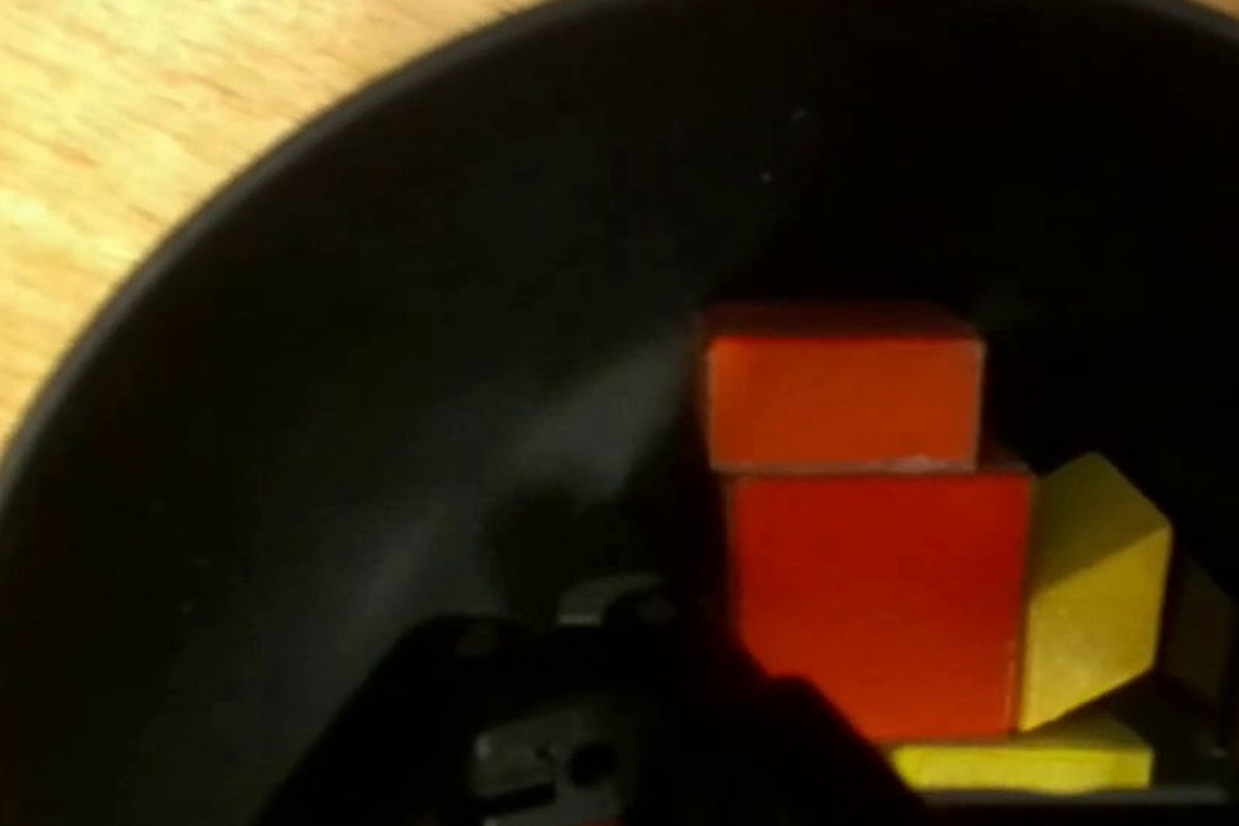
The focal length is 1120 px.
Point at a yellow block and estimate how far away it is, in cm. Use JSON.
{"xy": [1097, 569], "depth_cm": 14.3}
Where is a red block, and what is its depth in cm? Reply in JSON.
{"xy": [880, 557], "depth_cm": 13.8}
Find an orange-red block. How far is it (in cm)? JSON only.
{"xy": [839, 389], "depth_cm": 13.4}
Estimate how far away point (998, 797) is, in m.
0.098
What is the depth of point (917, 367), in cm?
13.3
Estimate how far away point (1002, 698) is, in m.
0.144
